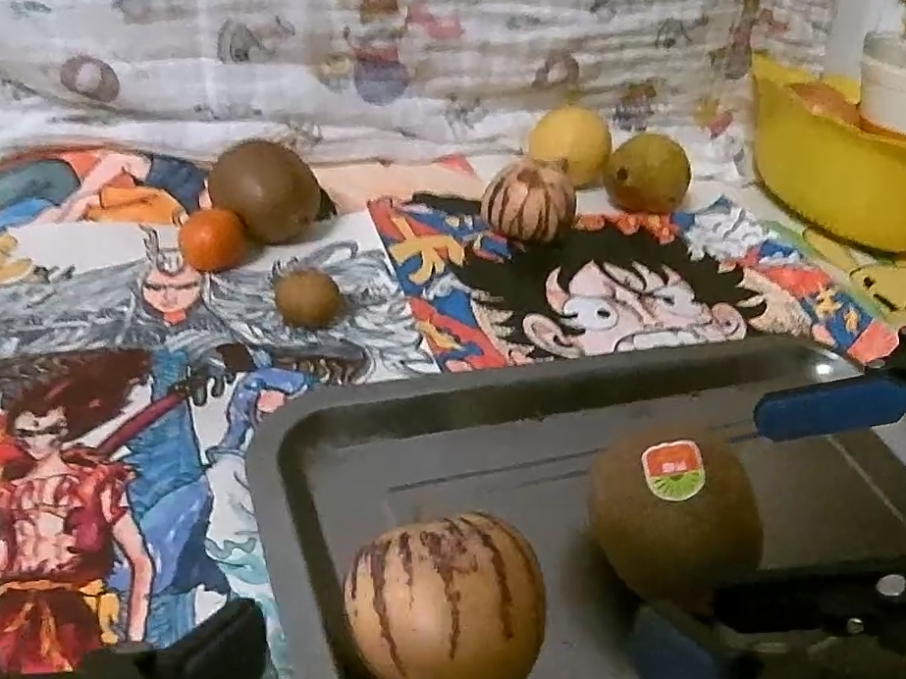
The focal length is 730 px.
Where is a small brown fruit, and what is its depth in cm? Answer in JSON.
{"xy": [307, 295], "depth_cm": 31.0}
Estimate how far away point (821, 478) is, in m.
0.291
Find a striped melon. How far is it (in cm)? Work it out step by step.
Pixel: (448, 613)
Endpoints: (348, 640), (546, 601)
Size in the image = √((546 - 348)² + (640 - 601)²) = 202 px
Real size ≈ 5.1 cm
Distance from the camera = focal length · real size / size in the image = 730 · 5.1 / 202 = 18.4 cm
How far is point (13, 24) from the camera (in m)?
0.317
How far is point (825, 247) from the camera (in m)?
0.486
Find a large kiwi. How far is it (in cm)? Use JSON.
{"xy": [264, 189], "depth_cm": 34.4}
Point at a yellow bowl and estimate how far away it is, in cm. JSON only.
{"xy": [856, 186], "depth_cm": 44.4}
